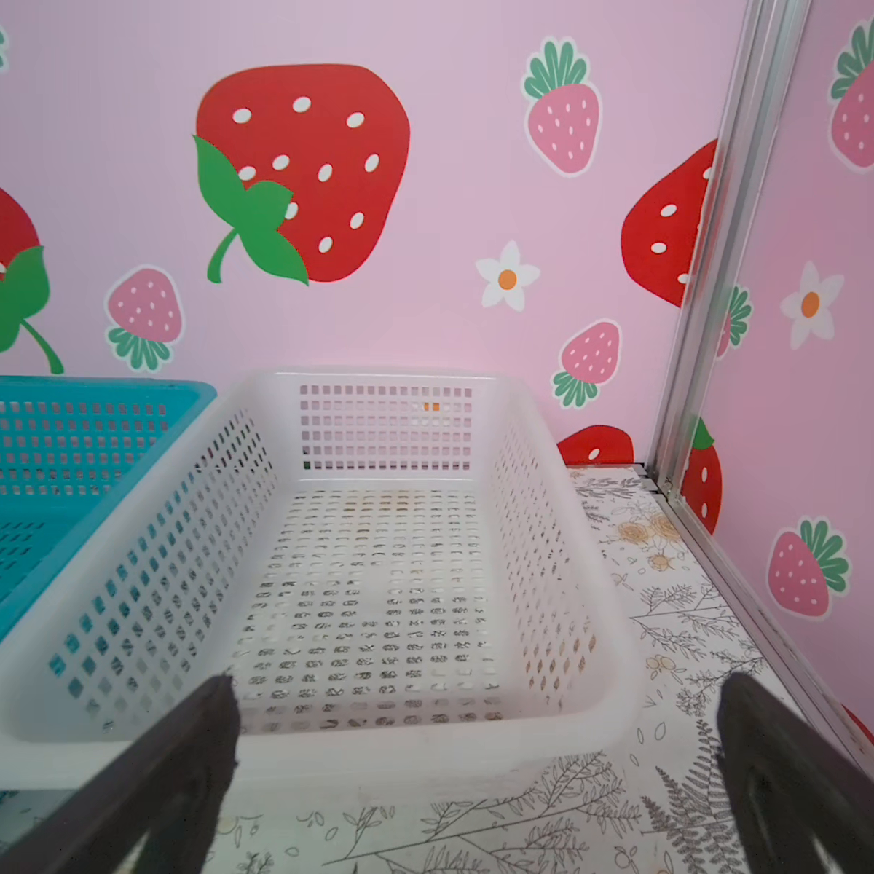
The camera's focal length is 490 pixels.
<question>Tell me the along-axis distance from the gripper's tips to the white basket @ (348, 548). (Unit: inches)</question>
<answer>Roughly 10.1 in.</answer>
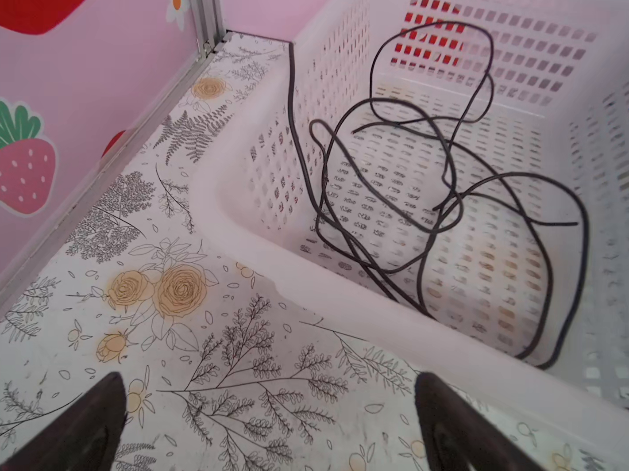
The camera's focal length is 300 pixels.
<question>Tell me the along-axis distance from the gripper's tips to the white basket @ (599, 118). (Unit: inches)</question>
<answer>Roughly 7.9 in.</answer>
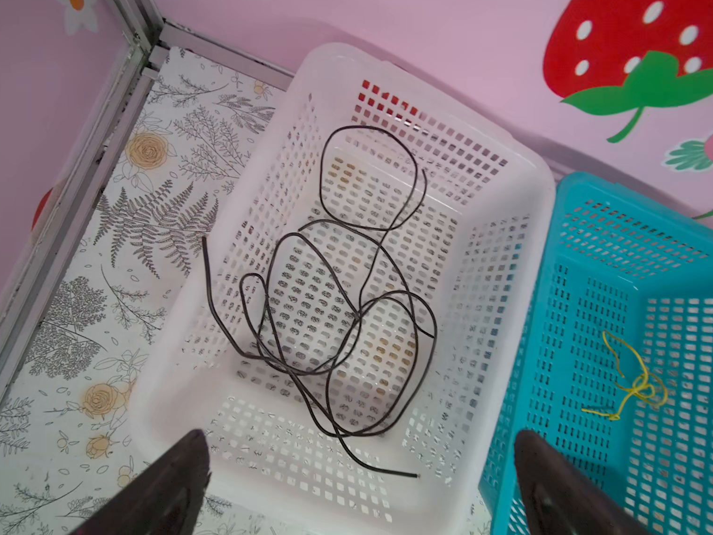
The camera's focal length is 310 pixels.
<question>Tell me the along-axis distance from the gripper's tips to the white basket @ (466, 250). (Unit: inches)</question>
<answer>Roughly 11.0 in.</answer>
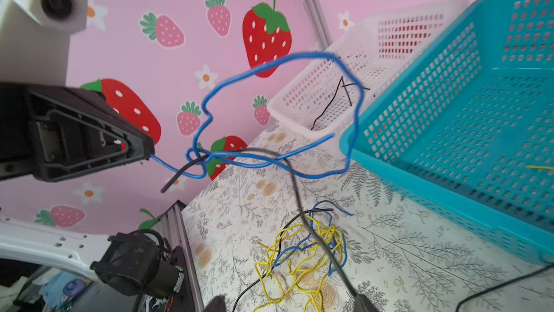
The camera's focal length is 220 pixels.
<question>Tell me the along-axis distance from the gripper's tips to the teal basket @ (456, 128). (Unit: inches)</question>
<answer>Roughly 11.1 in.</answer>
